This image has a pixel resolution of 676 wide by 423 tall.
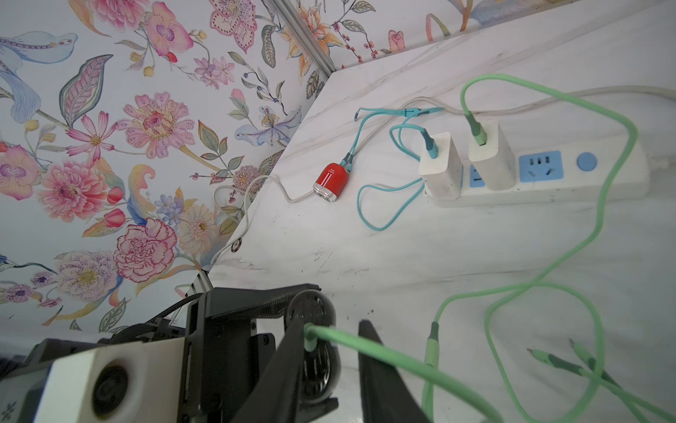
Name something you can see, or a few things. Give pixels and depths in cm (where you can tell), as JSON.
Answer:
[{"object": "white adapter", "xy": [488, 157], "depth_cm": 23.0}, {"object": "teal cable", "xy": [381, 230]}, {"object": "power strip", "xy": [602, 175], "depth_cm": 21.7}, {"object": "green cable", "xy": [384, 353]}]

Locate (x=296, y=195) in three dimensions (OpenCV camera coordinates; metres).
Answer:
(-0.081, -0.015, 0.569)

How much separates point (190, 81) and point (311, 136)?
12.80 inches

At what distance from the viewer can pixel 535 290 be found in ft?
0.755

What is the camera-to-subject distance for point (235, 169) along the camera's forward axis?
0.704 m

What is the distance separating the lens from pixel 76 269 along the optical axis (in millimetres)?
542

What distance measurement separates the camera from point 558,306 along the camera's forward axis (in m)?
0.215

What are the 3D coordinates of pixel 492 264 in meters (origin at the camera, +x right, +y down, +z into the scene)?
(0.180, 0.064, 0.261)

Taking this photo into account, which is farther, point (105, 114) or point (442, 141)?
point (105, 114)

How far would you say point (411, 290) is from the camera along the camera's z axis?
302 millimetres

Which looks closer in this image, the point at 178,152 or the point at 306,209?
the point at 306,209

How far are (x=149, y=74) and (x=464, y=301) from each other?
0.733 meters

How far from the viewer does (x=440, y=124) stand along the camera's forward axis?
39.8cm

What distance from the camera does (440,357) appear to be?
0.822 ft

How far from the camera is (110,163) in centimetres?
53.6

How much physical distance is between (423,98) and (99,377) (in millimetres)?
498

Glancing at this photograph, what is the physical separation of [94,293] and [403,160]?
0.767 metres

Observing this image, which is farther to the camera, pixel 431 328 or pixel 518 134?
pixel 518 134
